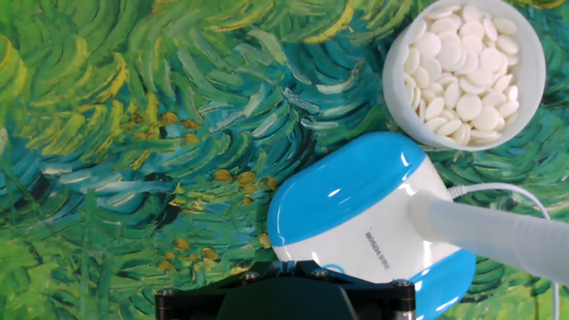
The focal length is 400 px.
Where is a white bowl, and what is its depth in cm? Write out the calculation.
Location: (530, 71)
Edge pixels: (383, 75), (545, 75)
Size in pixels = 545 - 383 = 162 px
Actual size ≈ 13.7 cm
Distance from the camera = focal length × actual size / size in pixels = 400 × 13.7 / 162 = 33.8 cm
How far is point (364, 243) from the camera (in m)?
0.34
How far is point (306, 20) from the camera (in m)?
0.36
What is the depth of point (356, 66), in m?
0.36
